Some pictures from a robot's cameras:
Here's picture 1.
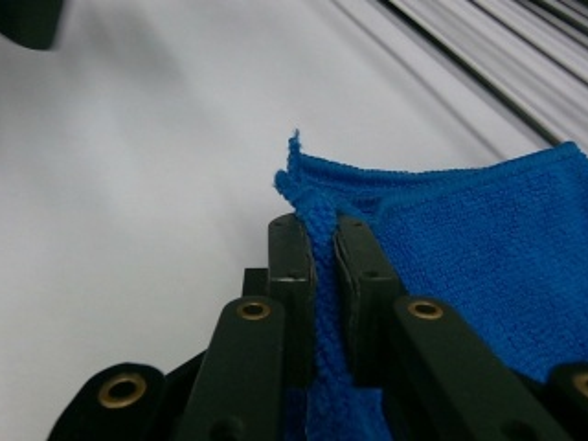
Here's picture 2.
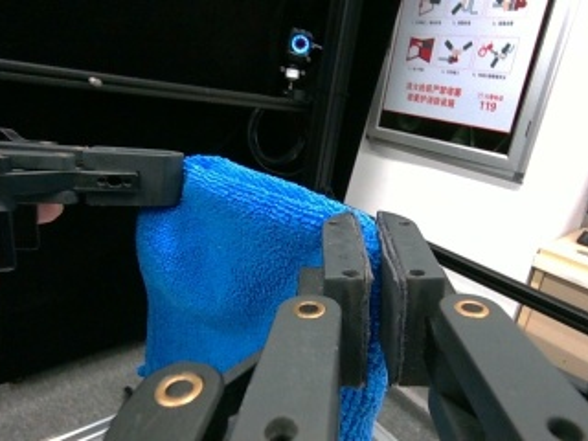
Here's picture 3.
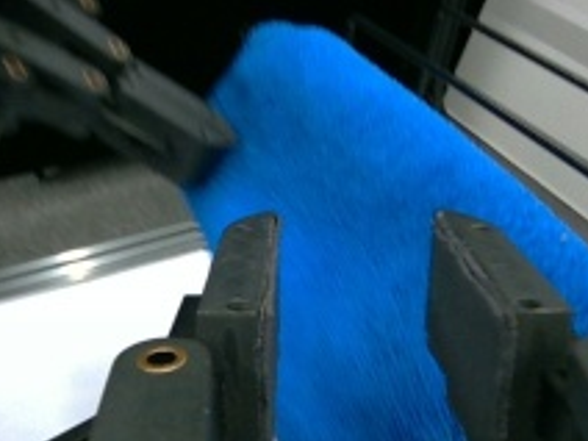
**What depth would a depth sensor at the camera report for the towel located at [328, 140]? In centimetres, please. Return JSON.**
{"value_cm": 18.1}

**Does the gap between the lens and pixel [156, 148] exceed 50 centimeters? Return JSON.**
{"value": false}

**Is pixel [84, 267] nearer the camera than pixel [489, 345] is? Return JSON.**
{"value": false}

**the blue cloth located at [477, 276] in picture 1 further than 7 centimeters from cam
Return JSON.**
{"value": true}

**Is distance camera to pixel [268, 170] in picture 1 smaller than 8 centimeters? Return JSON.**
{"value": false}

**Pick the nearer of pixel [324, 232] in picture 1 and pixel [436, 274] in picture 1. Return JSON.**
{"value": "pixel [324, 232] in picture 1"}

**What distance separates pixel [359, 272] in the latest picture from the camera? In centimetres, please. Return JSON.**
{"value_cm": 16.2}

